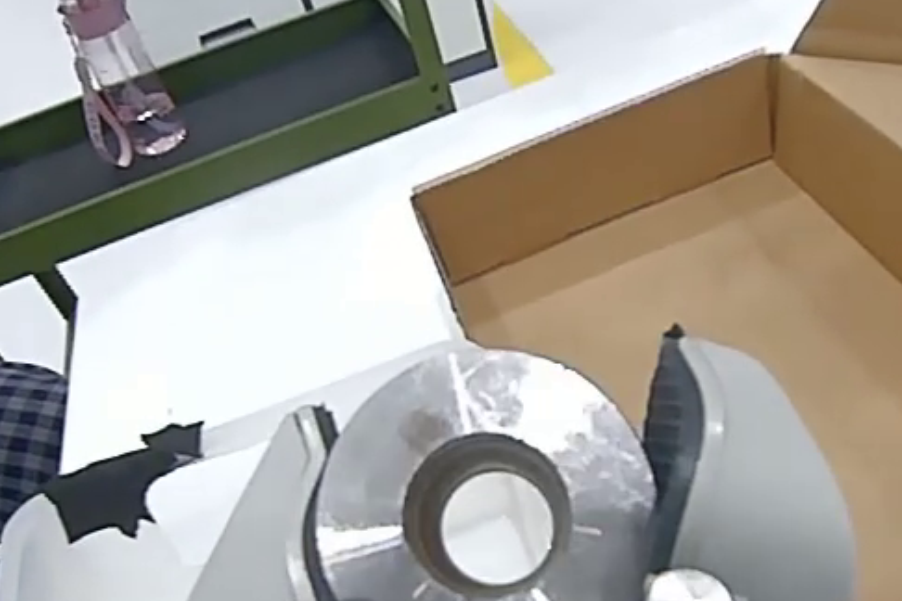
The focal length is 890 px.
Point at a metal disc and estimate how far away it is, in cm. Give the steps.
Pixel: (466, 410)
Opposite edges: (316, 503), (648, 536)
Span in pixels = √((648 − 316)² + (536 − 503)²) = 334 px
Real span ≈ 4.1 cm
Depth = focal length × real span ÷ span in pixels = 890 × 4.1 ÷ 334 = 10.9 cm
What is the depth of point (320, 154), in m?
1.044
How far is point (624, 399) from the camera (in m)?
0.422
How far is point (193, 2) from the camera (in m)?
1.976
